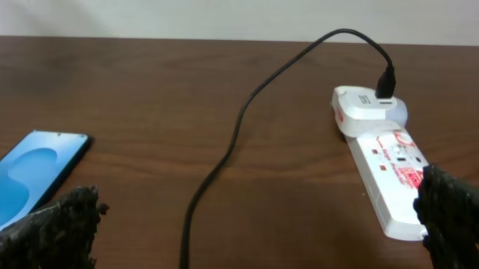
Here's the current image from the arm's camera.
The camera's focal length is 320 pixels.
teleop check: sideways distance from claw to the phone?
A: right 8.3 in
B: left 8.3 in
B: left 8.3 in
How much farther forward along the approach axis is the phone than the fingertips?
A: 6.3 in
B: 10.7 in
A: 6.3 in
